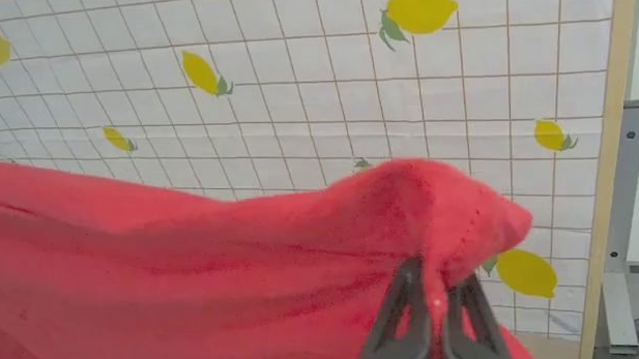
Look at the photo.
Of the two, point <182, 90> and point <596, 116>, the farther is point <182, 90>.
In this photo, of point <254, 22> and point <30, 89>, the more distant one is point <30, 89>.
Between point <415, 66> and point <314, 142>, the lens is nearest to point <415, 66>.
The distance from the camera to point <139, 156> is eight hundred three millimetres.
